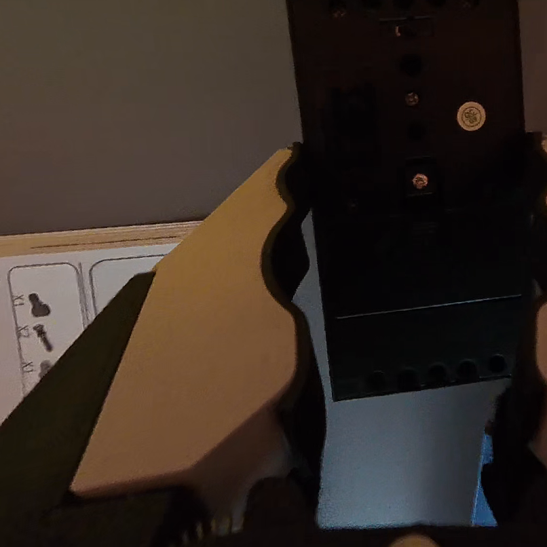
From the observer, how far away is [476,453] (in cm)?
18.5

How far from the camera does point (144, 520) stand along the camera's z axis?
0.068 metres

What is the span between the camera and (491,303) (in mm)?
140

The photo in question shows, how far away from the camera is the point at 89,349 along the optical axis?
9.0cm

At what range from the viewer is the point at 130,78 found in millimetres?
167

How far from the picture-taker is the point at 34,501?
0.073m

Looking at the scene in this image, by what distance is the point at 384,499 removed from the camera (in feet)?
0.634
